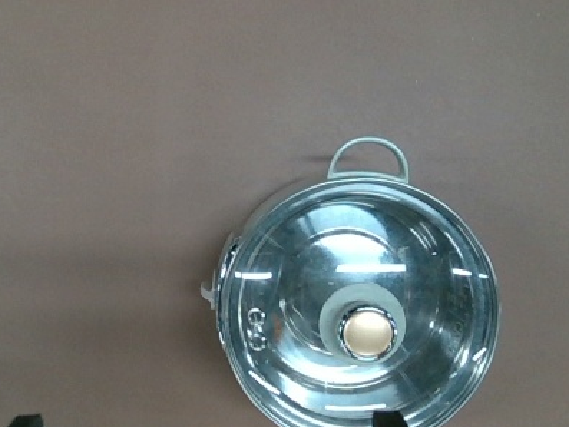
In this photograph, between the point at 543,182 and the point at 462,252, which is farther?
the point at 543,182

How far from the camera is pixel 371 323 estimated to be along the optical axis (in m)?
0.44

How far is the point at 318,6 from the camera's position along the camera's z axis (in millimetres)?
601

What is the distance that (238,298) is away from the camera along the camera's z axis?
0.49 metres

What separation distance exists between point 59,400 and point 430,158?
0.50 m

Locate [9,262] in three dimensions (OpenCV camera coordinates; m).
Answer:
(-0.315, 0.056, 0.611)

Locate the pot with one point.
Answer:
(324, 354)

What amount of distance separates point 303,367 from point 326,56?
1.071ft

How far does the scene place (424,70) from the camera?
0.61 metres

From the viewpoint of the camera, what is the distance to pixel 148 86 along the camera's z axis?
1.976 ft

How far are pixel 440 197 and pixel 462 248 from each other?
0.429 feet

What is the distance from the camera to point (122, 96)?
1.977 ft

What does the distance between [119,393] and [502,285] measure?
0.45 meters

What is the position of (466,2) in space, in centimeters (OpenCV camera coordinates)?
(19.2, -22.5, 60.4)

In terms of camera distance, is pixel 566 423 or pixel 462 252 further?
pixel 566 423

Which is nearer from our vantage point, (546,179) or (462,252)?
(462,252)

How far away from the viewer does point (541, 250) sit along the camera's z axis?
2.038 ft

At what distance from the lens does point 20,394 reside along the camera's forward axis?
62.0cm
